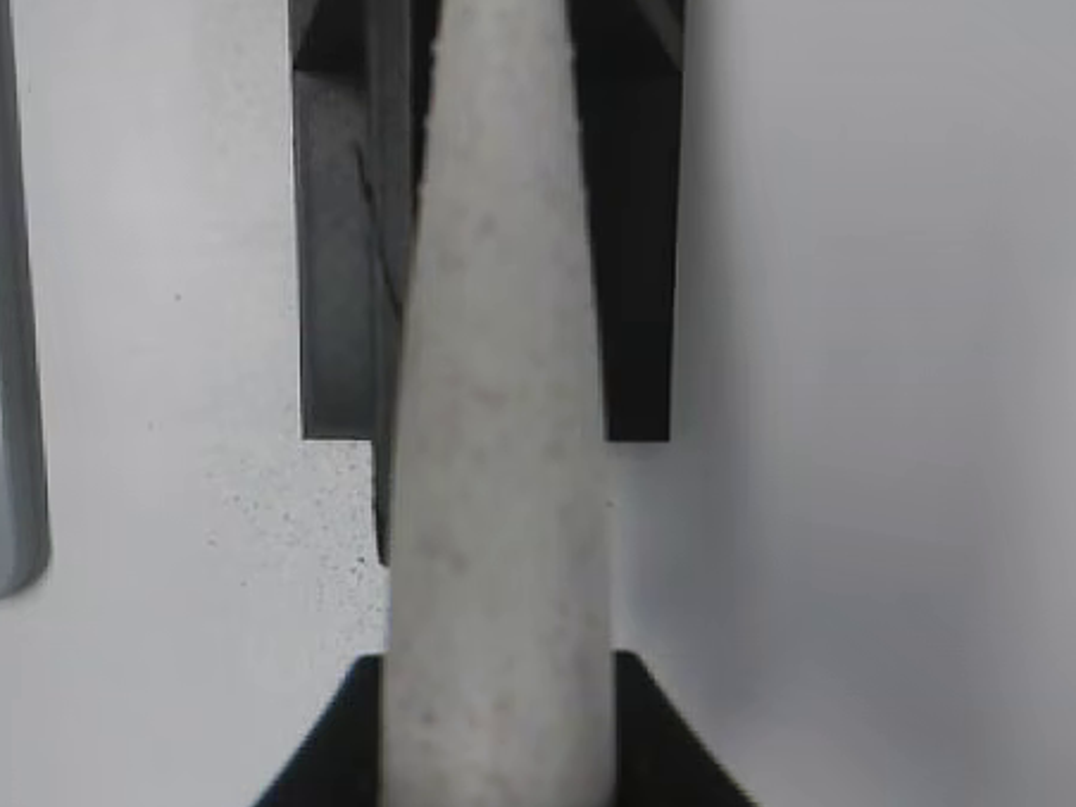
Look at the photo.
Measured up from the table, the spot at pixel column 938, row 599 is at 0 cm.
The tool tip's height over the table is 14 cm.
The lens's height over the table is 25 cm.
